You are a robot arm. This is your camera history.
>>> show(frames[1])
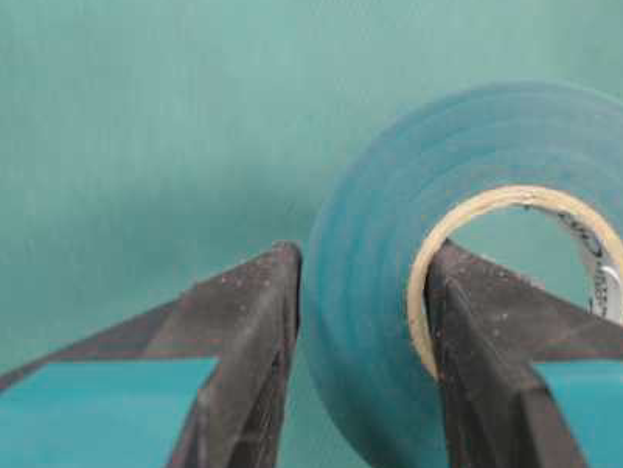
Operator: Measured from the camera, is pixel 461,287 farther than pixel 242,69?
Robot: no
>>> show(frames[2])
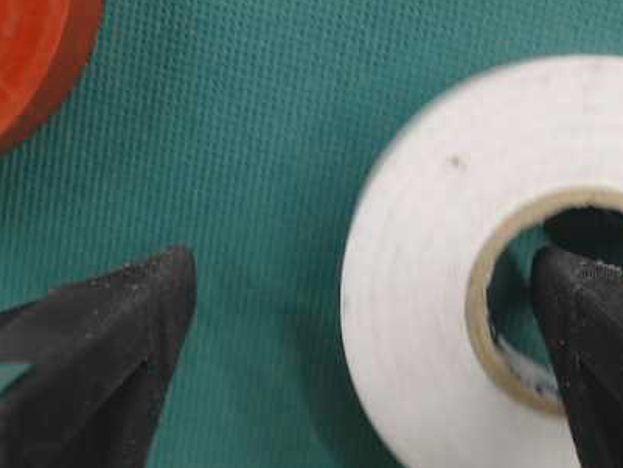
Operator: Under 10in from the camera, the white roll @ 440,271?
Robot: yes
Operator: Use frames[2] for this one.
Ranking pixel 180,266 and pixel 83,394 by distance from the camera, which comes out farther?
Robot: pixel 180,266
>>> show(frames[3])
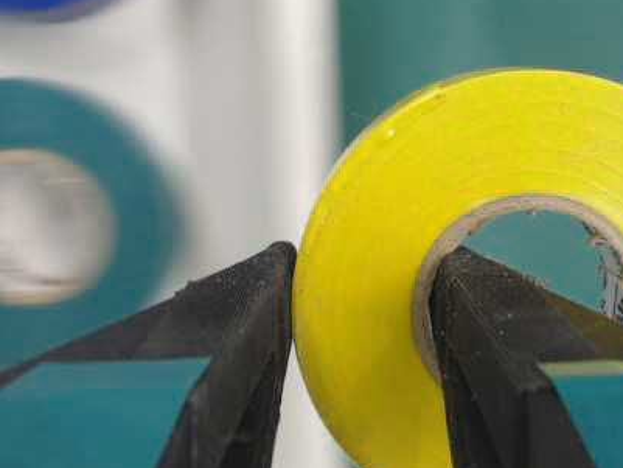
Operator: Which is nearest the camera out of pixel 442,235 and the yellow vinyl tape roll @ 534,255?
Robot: pixel 442,235
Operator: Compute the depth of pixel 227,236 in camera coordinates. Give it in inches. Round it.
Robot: 10
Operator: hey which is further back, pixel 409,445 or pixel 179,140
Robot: pixel 179,140
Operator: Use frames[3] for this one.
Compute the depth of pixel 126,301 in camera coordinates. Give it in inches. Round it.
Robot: 9
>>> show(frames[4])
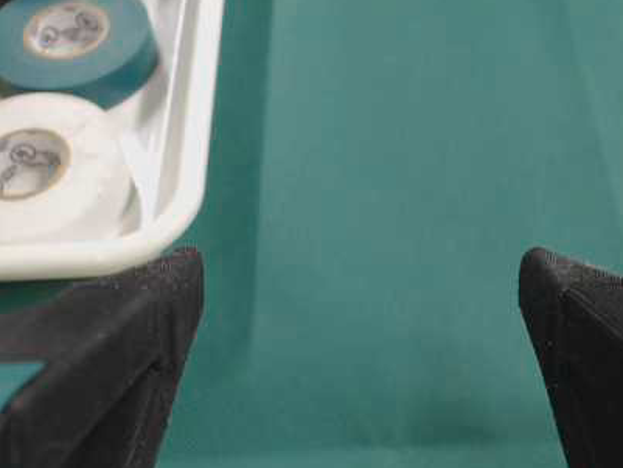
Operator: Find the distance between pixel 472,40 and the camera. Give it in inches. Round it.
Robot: 17
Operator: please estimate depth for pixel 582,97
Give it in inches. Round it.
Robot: 16
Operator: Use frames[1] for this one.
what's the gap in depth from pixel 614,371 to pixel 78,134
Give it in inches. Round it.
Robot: 6
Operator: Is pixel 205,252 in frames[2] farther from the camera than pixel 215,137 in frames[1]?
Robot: no
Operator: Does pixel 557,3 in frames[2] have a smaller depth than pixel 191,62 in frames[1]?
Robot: yes
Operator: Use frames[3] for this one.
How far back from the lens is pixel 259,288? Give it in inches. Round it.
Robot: 5
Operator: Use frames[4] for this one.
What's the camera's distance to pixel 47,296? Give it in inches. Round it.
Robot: 14
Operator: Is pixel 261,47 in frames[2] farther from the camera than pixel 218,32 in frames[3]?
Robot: no
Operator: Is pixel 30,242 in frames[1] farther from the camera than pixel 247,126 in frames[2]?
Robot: yes
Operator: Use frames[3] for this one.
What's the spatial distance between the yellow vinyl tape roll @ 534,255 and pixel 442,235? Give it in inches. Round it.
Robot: 5
